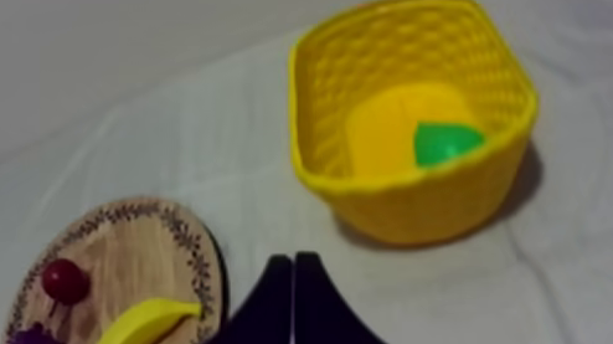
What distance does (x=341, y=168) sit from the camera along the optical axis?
0.435m

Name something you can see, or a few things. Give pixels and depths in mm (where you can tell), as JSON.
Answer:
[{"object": "basket", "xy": [428, 204], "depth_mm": 320}, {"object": "board", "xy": [160, 255], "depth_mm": 465}, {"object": "pear", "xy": [447, 144]}]

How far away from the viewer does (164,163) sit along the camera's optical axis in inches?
22.20

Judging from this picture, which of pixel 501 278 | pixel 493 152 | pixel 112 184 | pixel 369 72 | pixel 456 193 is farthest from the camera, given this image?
pixel 112 184

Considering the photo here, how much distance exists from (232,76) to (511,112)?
38.1 cm

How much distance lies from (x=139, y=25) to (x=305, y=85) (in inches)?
12.76

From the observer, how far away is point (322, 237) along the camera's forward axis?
42.1cm

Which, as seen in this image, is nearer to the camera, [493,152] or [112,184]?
[493,152]

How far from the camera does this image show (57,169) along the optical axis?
2.125 feet

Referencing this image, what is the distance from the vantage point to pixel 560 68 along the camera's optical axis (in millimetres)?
442

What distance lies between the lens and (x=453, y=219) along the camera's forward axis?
34.1 centimetres

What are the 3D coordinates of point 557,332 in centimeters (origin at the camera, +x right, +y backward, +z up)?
(17.8, -29.5, -11.5)

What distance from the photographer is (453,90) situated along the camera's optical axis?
46.6 cm

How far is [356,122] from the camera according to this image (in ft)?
1.591

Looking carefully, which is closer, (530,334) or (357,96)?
(530,334)

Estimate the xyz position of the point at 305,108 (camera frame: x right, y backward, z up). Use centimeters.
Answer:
(-0.1, -40.9, 5.4)

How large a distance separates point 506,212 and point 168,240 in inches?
12.62

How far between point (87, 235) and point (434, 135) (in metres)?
0.403
